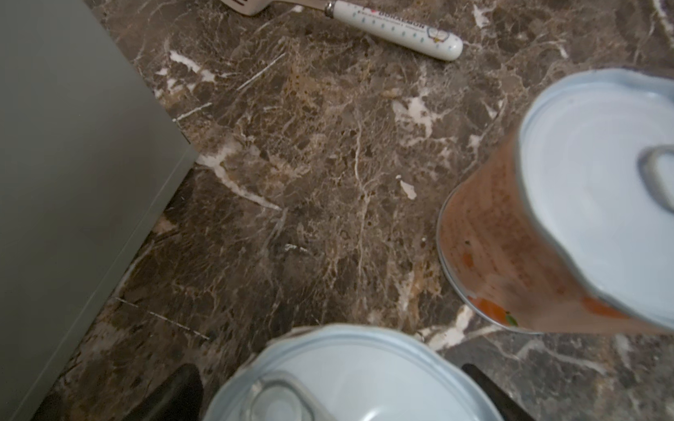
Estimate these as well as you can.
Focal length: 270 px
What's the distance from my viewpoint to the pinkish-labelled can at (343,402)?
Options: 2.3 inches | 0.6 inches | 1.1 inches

2.3 inches

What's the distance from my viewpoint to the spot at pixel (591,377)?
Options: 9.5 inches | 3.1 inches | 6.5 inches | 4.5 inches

4.5 inches

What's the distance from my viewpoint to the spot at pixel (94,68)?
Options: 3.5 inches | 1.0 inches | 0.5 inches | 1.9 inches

3.5 inches

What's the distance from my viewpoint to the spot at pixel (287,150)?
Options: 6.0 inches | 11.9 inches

6.0 inches

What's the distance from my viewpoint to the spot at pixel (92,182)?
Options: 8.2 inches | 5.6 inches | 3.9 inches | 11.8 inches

3.9 inches

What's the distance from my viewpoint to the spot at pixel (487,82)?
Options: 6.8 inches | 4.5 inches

6.8 inches

